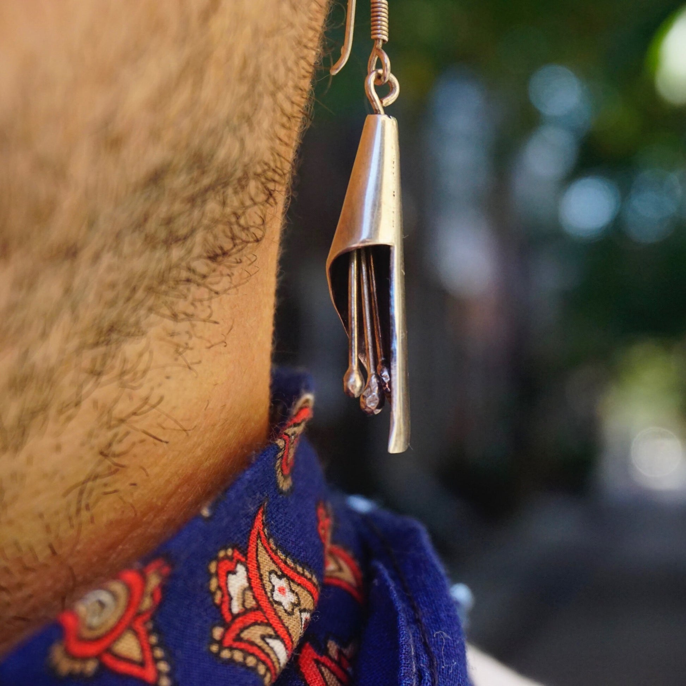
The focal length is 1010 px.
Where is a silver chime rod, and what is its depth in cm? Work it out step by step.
Pixel: (368, 326)
Edge pixels: (363, 249), (373, 414)
Apparent span = √((373 − 363)² + (414 − 249)²) = 165 px
Real span ≈ 1.9 cm
Distance from the camera = focal length × real span / apparent span = 1010 × 1.9 / 165 = 11.6 cm
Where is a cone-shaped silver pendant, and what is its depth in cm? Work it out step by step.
Pixel: (373, 279)
Edge pixels: (368, 117), (390, 452)
Apparent span = √((390 − 368)² + (452 − 117)²) = 336 px
Real span ≈ 3.9 cm
Distance from the camera = focal length × real span / apparent span = 1010 × 3.9 / 336 = 11.7 cm
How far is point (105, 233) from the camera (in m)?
0.10
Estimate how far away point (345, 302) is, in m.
0.12
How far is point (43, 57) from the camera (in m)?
0.09
